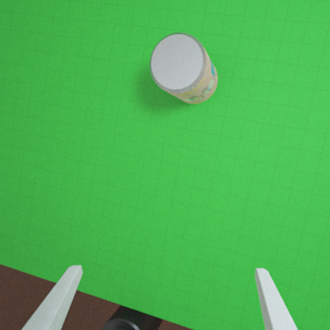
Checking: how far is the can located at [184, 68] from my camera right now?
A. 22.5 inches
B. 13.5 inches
B
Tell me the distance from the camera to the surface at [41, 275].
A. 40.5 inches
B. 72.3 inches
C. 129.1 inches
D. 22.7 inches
D
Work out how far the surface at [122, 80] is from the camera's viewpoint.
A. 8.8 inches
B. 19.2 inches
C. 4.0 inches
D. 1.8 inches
B
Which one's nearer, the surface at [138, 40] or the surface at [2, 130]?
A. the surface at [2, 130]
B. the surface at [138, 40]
B
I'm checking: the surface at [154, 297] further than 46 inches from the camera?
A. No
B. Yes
A
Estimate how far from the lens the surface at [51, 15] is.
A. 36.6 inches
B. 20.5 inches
B
